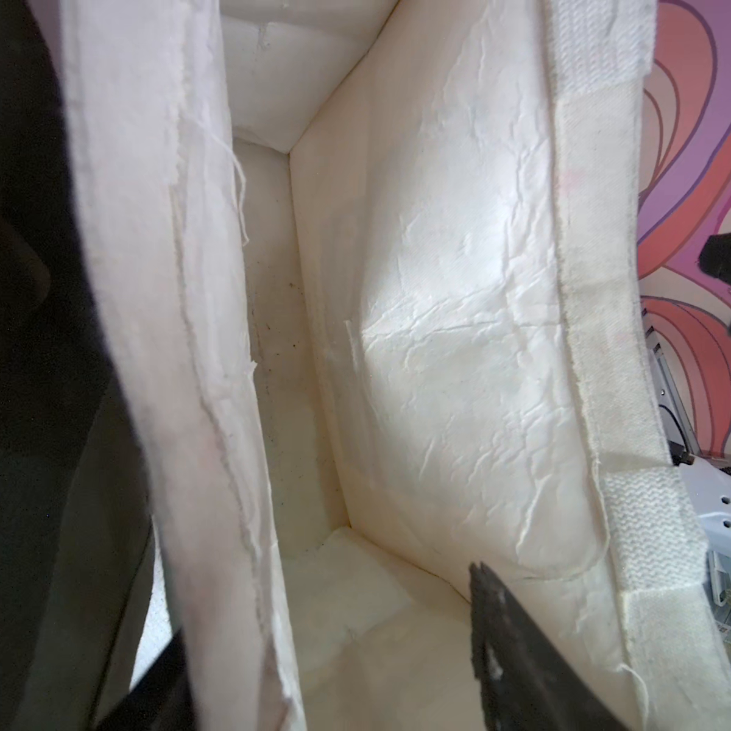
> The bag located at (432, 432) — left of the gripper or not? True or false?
false
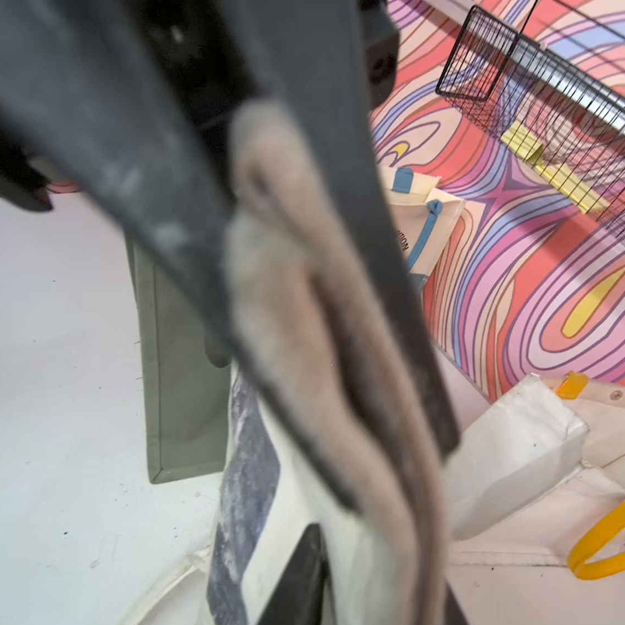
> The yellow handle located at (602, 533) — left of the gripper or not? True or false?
false
